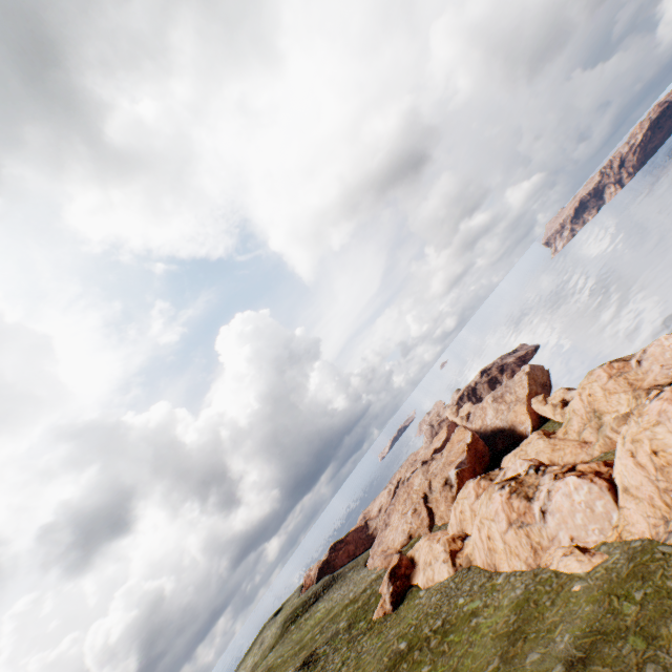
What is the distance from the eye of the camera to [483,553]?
3628cm

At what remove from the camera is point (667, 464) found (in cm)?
2334

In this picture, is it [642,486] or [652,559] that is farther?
[642,486]

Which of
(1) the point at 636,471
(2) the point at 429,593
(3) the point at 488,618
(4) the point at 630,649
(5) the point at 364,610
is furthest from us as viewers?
(5) the point at 364,610

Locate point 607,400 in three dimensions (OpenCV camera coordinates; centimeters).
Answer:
(3769, 897, 4666)

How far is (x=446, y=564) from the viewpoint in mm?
42469

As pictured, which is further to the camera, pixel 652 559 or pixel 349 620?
pixel 349 620

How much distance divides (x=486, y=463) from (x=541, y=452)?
93.4ft

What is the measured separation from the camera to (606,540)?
86.7 ft

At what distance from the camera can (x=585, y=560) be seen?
2558 centimetres

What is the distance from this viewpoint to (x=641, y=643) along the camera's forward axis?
16.0 meters

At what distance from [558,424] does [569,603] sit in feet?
171

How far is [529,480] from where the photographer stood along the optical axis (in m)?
34.3

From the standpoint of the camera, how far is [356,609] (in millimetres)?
53062

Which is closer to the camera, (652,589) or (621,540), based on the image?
(652,589)

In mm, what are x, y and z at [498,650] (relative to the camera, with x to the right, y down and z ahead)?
(10984, 21293, 22750)

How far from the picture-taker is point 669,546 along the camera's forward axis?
20875 millimetres

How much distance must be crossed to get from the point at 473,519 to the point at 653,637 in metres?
33.9

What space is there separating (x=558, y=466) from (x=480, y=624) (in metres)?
16.0

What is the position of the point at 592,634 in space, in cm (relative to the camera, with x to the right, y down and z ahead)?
(1399, 1628, 1831)

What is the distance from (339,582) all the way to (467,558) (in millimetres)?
46552

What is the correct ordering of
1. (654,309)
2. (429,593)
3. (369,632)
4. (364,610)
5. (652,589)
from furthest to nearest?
(654,309), (364,610), (369,632), (429,593), (652,589)

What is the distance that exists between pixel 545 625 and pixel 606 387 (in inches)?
1470
